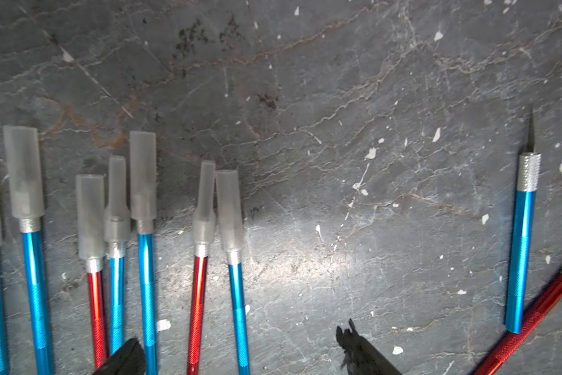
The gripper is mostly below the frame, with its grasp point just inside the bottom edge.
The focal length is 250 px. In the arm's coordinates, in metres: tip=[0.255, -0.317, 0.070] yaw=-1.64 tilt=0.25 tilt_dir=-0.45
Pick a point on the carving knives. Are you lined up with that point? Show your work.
Carving knives: pixel (146, 294)
Spot straight below the gripper: (237, 285)
Error right in the image ≈ -0.051 m
Error up in the image ≈ -0.003 m
Image right, in the arm's axes = (cos(yaw), sin(yaw)) = (cos(-1.64), sin(-1.64)) = (-0.069, -0.998)
Image up, in the arm's axes = (-sin(yaw), cos(yaw)) = (0.998, -0.069)
Move = error right × image right + error up × image up = -0.051 × (-0.069, -0.998) + (-0.003) × (0.998, -0.069) = (0.001, 0.051) m
New position = tip + move = (0.255, -0.317) + (0.001, 0.051) = (0.256, -0.266) m
Distance to move = √(0.001² + 0.051²) = 0.051 m
Lined up (within 0.02 m)? 0.051 ≥ 0.02, so no
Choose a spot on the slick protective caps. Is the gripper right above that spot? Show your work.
Slick protective caps: pixel (142, 173)
Spot straight below the gripper: (237, 285)
Error right in the image ≈ -0.046 m
Error up in the image ≈ 0.060 m
Image right, in the arm's axes = (cos(yaw), sin(yaw)) = (cos(-1.64), sin(-1.64)) = (-0.069, -0.998)
Image up, in the arm's axes = (-sin(yaw), cos(yaw)) = (0.998, -0.069)
Move = error right × image right + error up × image up = -0.046 × (-0.069, -0.998) + 0.060 × (0.998, -0.069) = (0.063, 0.042) m
New position = tip + move = (0.255, -0.317) + (0.063, 0.042) = (0.318, -0.275) m
Distance to move = √(0.063² + 0.042²) = 0.076 m
Lined up (within 0.02 m)? 0.076 ≥ 0.02, so no
